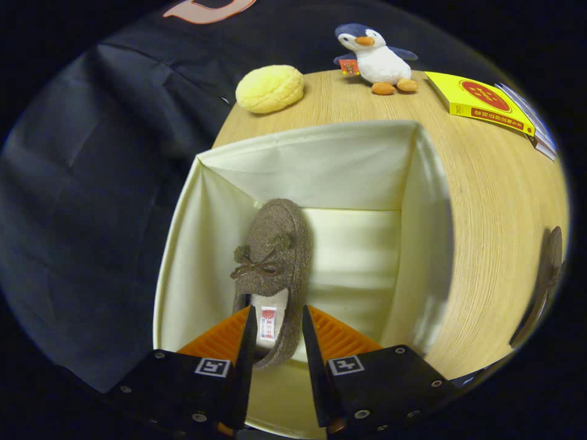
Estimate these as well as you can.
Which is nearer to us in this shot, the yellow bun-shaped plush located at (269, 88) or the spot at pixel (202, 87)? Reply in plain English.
Depth-wise, of the yellow bun-shaped plush located at (269, 88) and the spot at pixel (202, 87), the nearer is the yellow bun-shaped plush located at (269, 88).
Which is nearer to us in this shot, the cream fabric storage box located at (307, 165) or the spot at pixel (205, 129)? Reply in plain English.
Depth-wise, of the cream fabric storage box located at (307, 165) and the spot at pixel (205, 129), the nearer is the cream fabric storage box located at (307, 165).
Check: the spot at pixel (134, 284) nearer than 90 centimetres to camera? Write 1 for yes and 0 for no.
1
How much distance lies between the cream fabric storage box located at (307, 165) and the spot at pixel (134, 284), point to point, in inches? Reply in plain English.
The distance from the cream fabric storage box located at (307, 165) to the spot at pixel (134, 284) is 30.2 inches.
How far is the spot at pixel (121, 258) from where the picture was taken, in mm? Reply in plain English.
Looking through the camera, the spot at pixel (121, 258) is about 492 millimetres away.
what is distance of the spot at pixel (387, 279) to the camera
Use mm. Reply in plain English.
Along the camera's viewing axis, the spot at pixel (387, 279) is 209 millimetres out.
